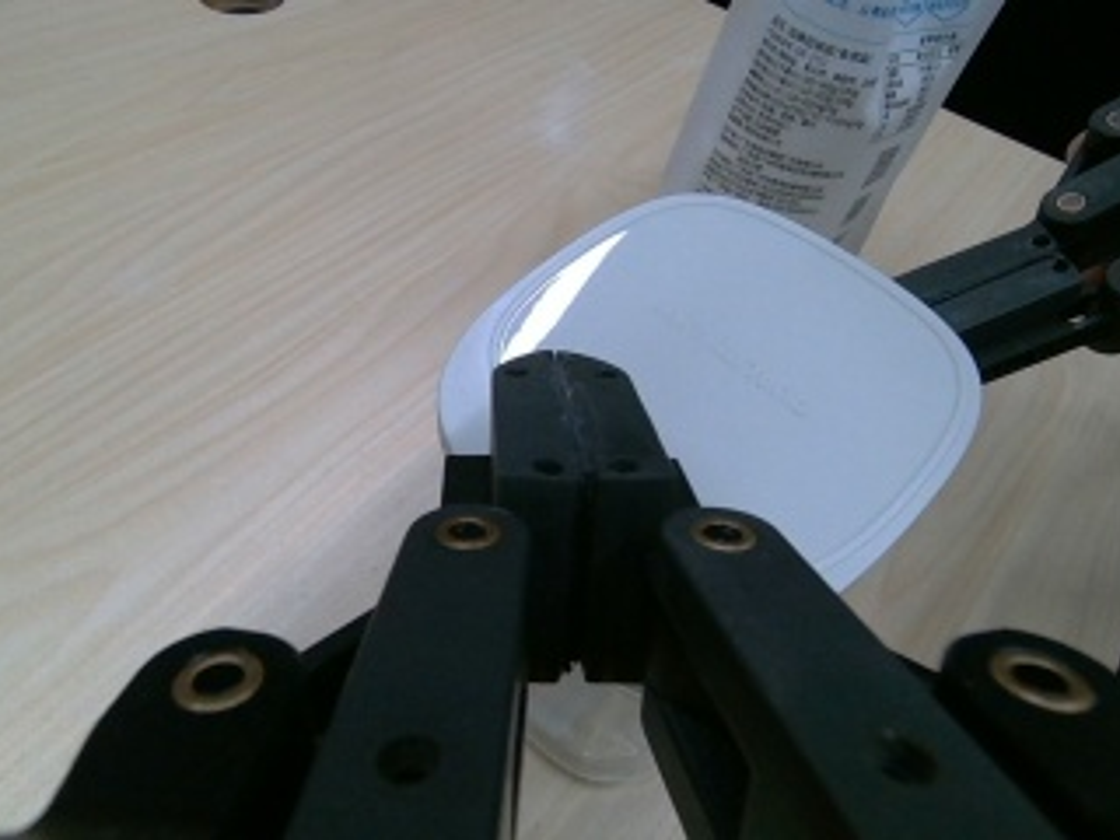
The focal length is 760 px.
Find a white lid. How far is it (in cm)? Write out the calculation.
Position in the image: (806, 376)
Endpoints: (504, 294), (960, 454)
Size in pixels = √((960 - 504)² + (454 - 294)²) = 483 px
Physical size ≈ 7.8 cm
Distance from the camera = focal length × physical size / size in pixels = 760 × 7.8 / 483 = 12.3 cm
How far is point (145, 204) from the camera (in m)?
0.32
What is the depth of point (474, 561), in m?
0.07
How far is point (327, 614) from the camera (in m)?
0.22
